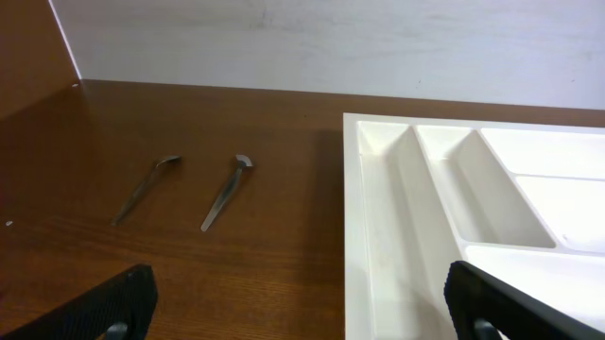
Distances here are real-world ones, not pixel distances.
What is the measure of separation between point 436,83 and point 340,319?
486 mm

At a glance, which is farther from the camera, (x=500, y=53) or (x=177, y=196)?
(x=500, y=53)

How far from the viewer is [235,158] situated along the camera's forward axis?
42.4cm

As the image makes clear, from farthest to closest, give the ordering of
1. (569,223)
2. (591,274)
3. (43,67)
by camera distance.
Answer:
(43,67) > (569,223) > (591,274)

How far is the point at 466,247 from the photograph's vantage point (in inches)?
9.55

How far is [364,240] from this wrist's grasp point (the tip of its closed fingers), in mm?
158

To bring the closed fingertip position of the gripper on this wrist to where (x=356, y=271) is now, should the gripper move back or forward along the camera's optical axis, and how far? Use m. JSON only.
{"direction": "forward", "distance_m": 0.124}

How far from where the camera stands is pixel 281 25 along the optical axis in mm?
545

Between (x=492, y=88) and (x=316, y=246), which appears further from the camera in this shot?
(x=492, y=88)

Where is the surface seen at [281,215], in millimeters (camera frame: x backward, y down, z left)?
(-338, 49, 25)

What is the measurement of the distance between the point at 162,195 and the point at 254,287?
0.559ft

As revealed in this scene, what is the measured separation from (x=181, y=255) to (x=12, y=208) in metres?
0.22

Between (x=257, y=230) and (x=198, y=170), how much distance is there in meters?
0.14

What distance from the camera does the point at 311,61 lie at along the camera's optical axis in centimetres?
57.6

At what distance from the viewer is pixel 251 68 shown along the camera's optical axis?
59.6 cm

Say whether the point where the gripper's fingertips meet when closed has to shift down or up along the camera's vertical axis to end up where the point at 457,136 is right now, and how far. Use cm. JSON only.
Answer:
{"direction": "up", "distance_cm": 7.9}

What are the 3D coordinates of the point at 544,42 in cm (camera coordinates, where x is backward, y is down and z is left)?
(-51.3, -21.8, -40.7)

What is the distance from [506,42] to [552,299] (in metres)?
0.45

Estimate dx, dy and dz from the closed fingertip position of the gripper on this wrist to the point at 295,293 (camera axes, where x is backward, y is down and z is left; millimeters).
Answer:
(-168, 71, 7)

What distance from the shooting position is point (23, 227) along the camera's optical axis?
0.32 metres

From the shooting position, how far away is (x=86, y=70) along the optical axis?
64.2cm

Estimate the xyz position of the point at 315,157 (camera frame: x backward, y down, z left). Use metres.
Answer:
(-0.429, -0.019, -0.015)

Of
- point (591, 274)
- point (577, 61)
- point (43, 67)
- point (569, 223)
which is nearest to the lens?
point (591, 274)

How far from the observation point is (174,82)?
630 mm

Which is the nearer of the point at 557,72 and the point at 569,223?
the point at 569,223

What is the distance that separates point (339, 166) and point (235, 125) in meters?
0.19

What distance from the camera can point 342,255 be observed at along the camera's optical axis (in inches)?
11.62
